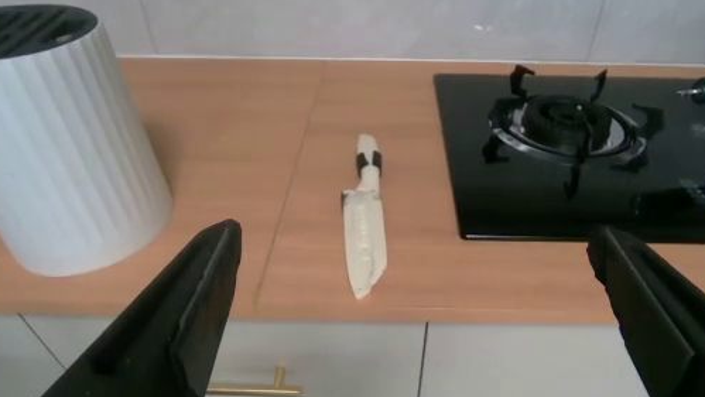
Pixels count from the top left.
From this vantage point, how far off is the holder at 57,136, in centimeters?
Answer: About 37.9 cm.
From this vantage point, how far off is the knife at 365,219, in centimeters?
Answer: About 48.8 cm.
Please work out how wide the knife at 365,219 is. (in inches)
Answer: It measures about 1.7 in.
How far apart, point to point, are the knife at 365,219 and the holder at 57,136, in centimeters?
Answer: About 28.0 cm, straight-line.
